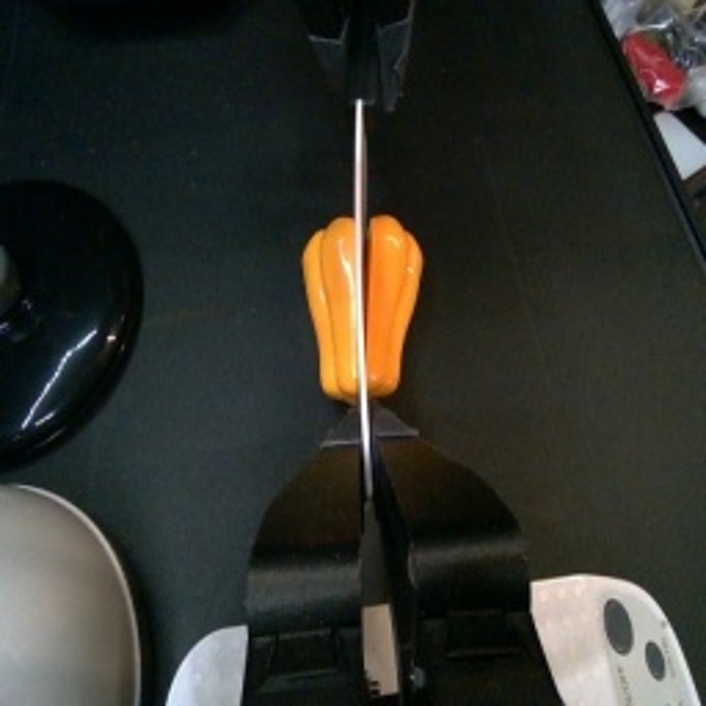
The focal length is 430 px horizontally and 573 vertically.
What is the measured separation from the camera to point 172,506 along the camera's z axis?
0.549 ft

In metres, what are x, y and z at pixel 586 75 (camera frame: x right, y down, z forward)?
(0.135, -0.123, 0.250)

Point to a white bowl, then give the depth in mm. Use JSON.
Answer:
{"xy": [56, 594], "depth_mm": 128}

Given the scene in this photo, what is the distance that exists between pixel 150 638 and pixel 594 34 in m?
0.332

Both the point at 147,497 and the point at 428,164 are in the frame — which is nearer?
the point at 147,497

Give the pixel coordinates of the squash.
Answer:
(332,304)

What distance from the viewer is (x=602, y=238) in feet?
0.707

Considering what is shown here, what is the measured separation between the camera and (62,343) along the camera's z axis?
0.573ft

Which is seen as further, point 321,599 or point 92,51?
point 92,51

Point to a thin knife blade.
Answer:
(359, 166)

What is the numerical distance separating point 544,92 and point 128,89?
23.0 cm

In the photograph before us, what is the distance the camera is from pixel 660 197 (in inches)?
8.90

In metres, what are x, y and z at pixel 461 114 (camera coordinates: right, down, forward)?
(0.059, -0.100, 0.236)

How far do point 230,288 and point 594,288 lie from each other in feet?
0.565

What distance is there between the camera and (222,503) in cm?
16.8

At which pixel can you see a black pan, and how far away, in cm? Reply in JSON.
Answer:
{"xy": [56, 304], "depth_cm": 17.9}

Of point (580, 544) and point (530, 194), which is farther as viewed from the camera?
point (530, 194)

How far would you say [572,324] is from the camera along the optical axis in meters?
0.200

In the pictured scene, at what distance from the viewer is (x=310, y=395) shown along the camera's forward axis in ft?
0.597

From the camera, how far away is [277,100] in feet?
0.761

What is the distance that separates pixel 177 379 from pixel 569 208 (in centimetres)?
20.0
